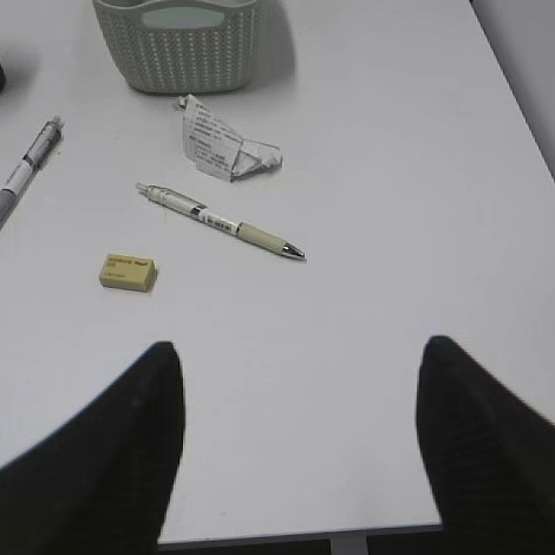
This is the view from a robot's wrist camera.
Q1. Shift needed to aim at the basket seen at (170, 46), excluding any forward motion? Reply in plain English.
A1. Needs 0.104 metres left and 0.036 metres up to point at the basket seen at (170, 46).

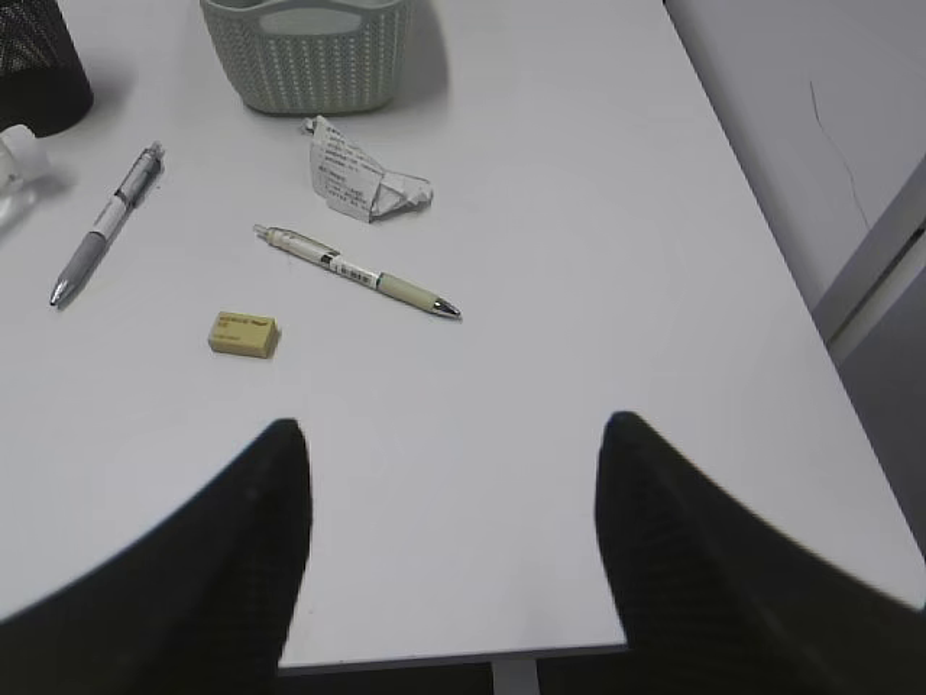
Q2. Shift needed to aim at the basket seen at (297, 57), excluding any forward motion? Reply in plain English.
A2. Needs 0.102 metres left and 0.036 metres up to point at the basket seen at (297, 57).

